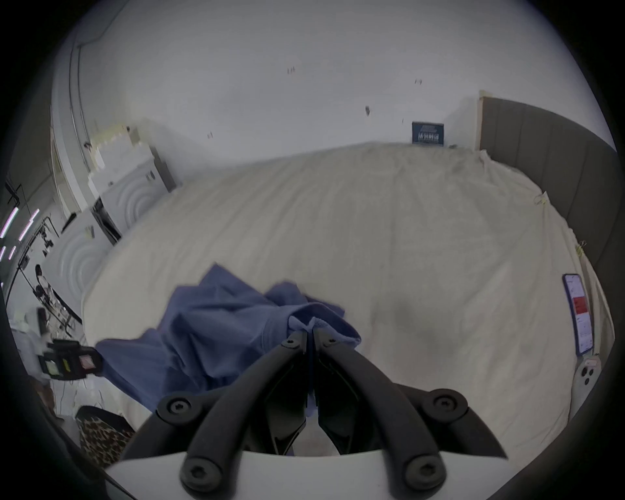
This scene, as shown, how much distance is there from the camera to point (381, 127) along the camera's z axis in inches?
30.01

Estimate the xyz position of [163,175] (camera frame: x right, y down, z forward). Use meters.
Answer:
(-1.272, -0.637, 1.149)

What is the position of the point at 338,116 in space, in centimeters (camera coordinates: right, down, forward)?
(13.1, -68.2, 77.3)

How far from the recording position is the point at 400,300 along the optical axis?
0.736ft

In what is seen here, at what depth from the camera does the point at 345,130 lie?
81.7 cm

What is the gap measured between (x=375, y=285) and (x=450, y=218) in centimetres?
22.4

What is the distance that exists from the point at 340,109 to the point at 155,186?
4.734ft

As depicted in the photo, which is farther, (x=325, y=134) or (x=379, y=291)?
(x=325, y=134)

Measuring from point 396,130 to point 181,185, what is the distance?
142.5 cm

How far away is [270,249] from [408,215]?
280 millimetres

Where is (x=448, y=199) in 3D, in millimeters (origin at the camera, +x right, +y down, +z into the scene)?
(312, -118, 342)

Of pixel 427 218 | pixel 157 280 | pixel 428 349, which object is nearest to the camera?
pixel 428 349

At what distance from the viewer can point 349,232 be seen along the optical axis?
336mm

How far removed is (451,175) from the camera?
1.356 ft

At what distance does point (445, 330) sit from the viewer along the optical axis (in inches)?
7.01

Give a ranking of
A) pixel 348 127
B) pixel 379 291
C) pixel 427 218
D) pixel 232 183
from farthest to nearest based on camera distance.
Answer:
pixel 348 127
pixel 232 183
pixel 427 218
pixel 379 291

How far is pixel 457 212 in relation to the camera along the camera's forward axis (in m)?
0.30

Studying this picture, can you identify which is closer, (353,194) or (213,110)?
(353,194)

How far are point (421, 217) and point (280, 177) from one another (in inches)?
19.40

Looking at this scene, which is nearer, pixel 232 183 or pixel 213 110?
pixel 232 183

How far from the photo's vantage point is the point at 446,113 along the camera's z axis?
1.944ft

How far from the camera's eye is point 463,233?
266mm

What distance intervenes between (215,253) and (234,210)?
179 mm
